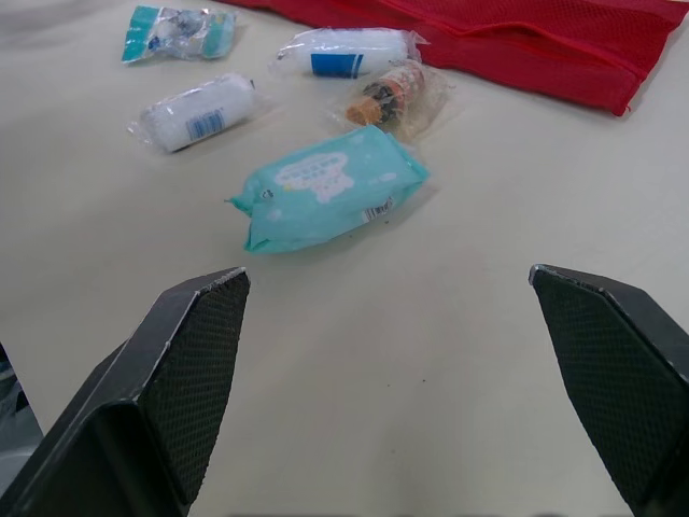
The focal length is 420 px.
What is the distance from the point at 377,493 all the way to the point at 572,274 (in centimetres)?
8.8

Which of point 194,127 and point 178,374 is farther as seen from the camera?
point 194,127

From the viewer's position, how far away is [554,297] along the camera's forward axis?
9.2 cm

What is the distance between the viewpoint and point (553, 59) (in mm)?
294

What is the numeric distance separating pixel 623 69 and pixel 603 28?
0.196 feet

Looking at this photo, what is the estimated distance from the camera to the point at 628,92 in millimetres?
265

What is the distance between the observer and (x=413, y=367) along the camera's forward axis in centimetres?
15.7

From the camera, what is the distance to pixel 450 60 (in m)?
0.31

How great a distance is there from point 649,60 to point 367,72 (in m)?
0.20

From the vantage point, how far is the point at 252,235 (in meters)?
0.20

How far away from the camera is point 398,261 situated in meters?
0.20

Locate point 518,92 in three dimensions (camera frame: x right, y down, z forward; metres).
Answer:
(0.118, -0.115, 0.286)

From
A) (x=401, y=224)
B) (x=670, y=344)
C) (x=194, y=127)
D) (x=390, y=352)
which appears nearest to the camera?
(x=670, y=344)

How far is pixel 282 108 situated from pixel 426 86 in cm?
10.0

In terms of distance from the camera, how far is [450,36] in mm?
330

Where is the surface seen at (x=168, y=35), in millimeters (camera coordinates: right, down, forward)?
(-152, -193, 357)

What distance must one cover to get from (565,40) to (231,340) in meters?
0.34

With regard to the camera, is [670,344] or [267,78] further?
[267,78]

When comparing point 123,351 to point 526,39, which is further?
point 526,39

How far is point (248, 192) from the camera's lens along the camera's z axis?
0.20 m

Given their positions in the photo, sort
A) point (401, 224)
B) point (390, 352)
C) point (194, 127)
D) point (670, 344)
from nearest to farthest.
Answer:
point (670, 344) < point (390, 352) < point (401, 224) < point (194, 127)

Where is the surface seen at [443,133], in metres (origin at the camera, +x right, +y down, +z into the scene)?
(0.061, -0.079, 0.262)

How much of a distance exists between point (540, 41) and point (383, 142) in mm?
177
